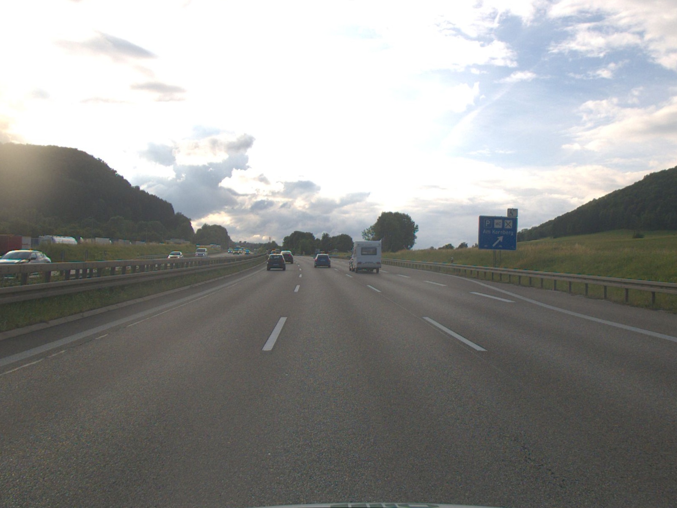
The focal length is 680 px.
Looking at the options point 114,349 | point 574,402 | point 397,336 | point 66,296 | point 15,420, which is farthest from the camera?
point 66,296

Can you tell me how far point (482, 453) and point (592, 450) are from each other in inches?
34.1

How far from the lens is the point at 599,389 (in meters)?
7.87

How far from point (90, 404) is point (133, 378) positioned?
149cm

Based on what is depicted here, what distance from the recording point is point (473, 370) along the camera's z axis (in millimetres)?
9156

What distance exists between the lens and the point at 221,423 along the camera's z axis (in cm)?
632

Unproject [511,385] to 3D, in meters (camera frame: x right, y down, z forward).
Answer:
(2.04, 1.48, 8.05)

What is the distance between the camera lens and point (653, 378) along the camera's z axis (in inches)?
335

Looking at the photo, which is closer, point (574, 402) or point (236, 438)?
point (236, 438)

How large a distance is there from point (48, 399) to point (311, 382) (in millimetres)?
2927

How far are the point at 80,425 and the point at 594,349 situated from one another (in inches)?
322

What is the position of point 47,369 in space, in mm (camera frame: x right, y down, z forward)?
(-3918, 1483, 9271)

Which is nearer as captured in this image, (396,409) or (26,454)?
(26,454)

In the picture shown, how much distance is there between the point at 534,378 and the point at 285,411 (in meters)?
3.44

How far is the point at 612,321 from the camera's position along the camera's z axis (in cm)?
1565

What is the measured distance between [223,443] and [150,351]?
559 cm

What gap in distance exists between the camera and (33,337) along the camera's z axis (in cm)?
1280

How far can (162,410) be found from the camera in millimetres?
6724

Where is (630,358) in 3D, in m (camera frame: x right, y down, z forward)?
(4.32, 1.48, 10.04)

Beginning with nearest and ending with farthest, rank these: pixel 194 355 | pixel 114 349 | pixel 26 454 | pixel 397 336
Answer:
pixel 26 454 → pixel 194 355 → pixel 114 349 → pixel 397 336

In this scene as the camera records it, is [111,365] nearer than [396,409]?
No

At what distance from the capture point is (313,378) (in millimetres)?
8663

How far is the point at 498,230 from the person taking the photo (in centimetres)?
5298
